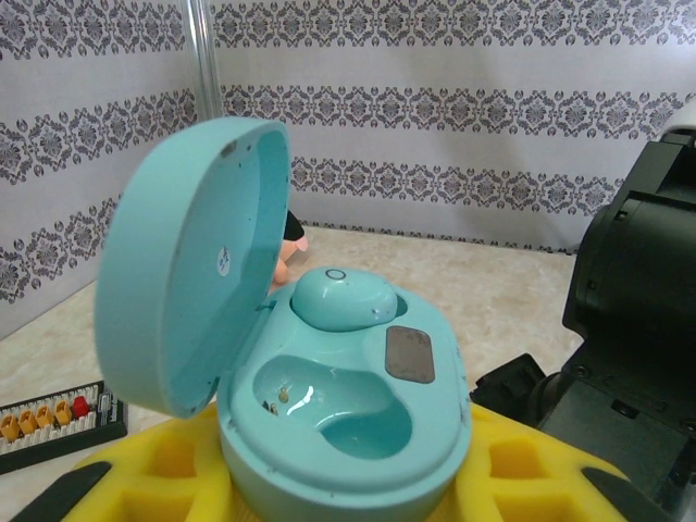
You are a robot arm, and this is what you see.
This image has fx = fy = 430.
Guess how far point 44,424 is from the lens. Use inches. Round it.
Approximately 15 in
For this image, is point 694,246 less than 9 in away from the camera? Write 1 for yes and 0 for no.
1
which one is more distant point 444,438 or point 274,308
Point 274,308
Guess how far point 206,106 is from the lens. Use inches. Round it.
Approximately 33 in
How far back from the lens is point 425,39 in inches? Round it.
Approximately 27 in
